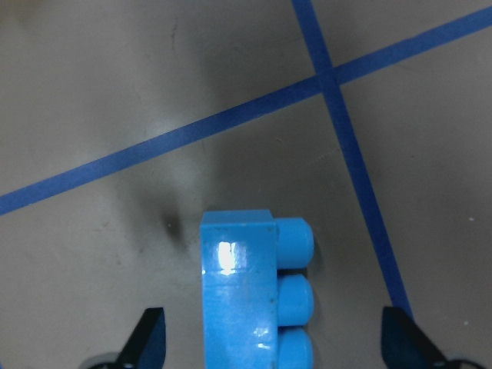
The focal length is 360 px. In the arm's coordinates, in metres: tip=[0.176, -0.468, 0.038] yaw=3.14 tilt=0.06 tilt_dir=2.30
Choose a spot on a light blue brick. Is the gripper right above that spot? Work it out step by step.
Light blue brick: at (239, 300)
Going straight down, the gripper lands at: (272, 298)
Gap right in the image ≈ -0.016 m
Gap up in the image ≈ 0.000 m
Image right, in the arm's axes = (cos(yaw), sin(yaw)) = (cos(3.14), sin(3.14)) = (-1.000, 0.002)
Image up, in the arm's axes = (-sin(yaw), cos(yaw)) = (-0.002, -1.000)
Move = gap right · image right + gap up · image up = -0.016 · (-1.000, 0.002) + 0.000 · (-0.002, -1.000) = (0.016, 0.000) m
Target = tip + move = (0.176, -0.468) + (0.016, 0.000) = (0.192, -0.468) m
Length of the move = √(0.016² + 0.000²) = 0.016 m
Lined up (within 0.02 m)? 0.016 < 0.02, so yes
